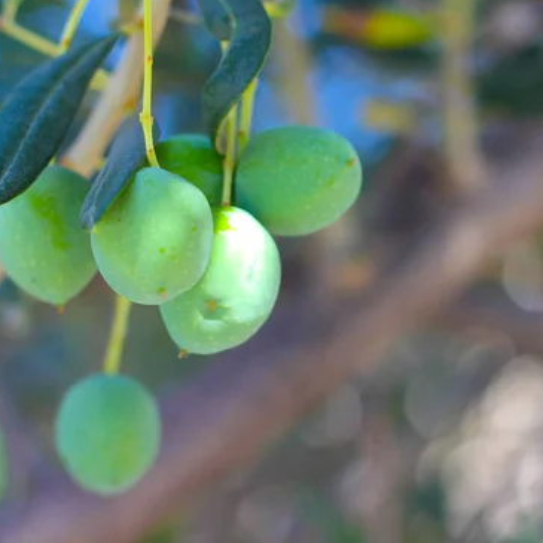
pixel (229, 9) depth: 10 inches.
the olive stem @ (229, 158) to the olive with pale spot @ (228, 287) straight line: 1 inch.
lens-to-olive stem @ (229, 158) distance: 10 inches.
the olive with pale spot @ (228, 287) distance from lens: 9 inches.
